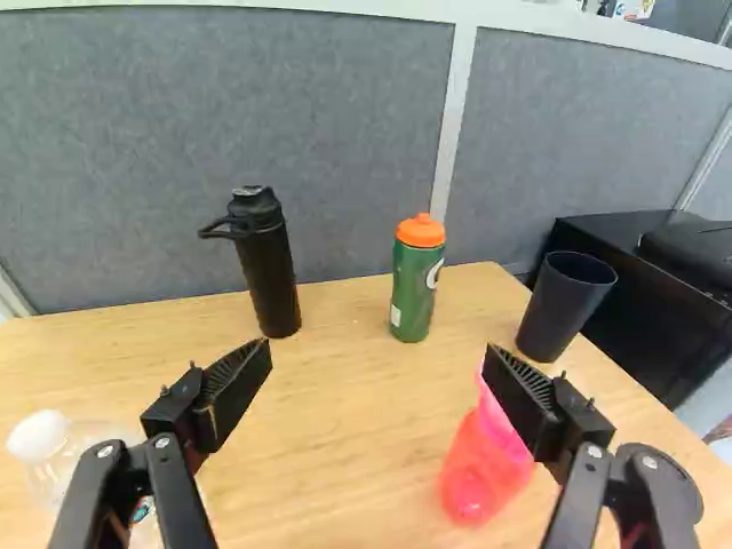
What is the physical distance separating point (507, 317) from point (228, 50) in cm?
65.2

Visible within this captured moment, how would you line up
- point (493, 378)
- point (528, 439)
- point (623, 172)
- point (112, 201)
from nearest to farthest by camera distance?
point (528, 439) < point (493, 378) < point (112, 201) < point (623, 172)

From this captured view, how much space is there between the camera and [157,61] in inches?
14.86

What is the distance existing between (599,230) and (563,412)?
745 millimetres

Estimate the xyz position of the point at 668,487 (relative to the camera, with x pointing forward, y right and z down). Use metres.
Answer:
(0.087, 0.101, 0.070)

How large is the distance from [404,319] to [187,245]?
0.45 meters

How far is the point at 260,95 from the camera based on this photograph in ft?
1.43

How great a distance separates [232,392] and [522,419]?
0.14m

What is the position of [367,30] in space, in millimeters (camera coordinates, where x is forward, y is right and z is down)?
(425, -13, -405)

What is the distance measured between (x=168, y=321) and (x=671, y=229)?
108.6 cm

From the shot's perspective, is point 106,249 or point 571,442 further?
point 106,249

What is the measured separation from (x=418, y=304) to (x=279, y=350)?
0.24m

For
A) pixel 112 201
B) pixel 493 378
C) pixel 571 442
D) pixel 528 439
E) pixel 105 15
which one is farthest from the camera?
pixel 112 201

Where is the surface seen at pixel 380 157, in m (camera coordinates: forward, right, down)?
(0.538, 0.009, -0.254)

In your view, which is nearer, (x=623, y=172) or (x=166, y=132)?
(x=166, y=132)

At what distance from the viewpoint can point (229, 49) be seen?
39.4 cm

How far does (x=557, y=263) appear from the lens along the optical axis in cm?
42.4

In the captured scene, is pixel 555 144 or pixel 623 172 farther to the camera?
pixel 623 172

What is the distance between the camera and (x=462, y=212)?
2.159ft

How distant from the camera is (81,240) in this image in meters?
0.48

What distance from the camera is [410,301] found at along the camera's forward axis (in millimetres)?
426

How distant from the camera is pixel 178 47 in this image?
0.38 m

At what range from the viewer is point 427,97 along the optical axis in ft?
1.64
